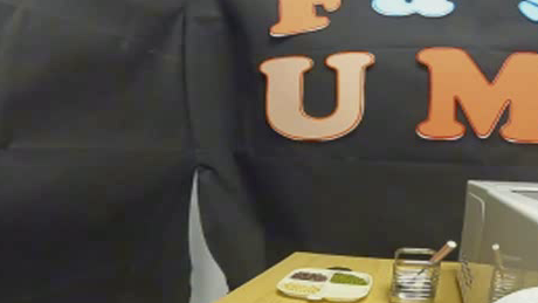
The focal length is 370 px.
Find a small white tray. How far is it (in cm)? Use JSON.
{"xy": [304, 288], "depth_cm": 63.4}
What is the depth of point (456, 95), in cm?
91.0
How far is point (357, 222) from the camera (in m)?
1.017
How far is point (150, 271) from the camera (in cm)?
97.6
